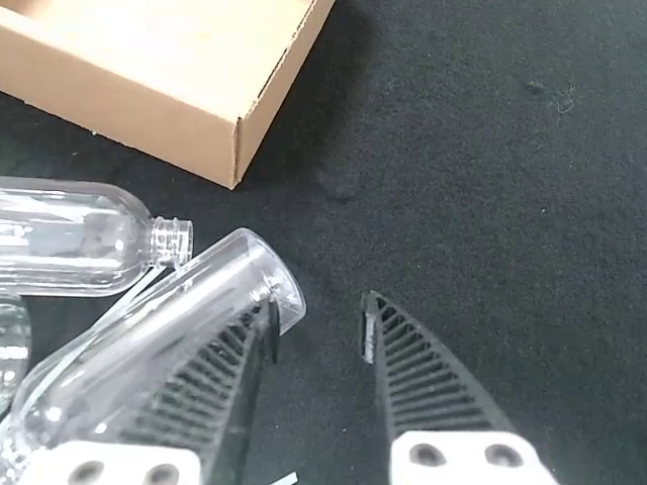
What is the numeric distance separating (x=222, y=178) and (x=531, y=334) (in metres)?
0.15

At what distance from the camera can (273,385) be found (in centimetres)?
17.9

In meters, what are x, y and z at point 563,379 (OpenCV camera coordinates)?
(0.107, 0.062, 0.199)

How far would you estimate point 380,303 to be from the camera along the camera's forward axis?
129 mm

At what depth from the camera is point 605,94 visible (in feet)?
0.86

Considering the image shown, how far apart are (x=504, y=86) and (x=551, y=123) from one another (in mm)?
32

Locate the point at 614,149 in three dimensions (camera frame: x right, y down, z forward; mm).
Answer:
(161, -48, 249)

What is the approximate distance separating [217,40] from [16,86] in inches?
3.57

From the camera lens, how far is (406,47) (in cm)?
24.9

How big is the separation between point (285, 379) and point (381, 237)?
0.07 meters

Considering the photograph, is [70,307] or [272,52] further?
[272,52]

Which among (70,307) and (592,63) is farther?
(592,63)

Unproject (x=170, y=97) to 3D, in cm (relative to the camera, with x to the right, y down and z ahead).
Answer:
(-4.8, -4.6, 15.1)

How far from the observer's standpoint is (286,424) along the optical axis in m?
0.17

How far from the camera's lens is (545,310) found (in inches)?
8.23

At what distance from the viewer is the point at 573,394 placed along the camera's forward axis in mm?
198

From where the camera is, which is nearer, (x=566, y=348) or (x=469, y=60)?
(x=566, y=348)

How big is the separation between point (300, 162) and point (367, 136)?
0.121 feet

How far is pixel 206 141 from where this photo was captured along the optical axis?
0.550 feet

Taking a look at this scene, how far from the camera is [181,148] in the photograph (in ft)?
0.59

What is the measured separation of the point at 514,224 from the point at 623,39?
0.527ft
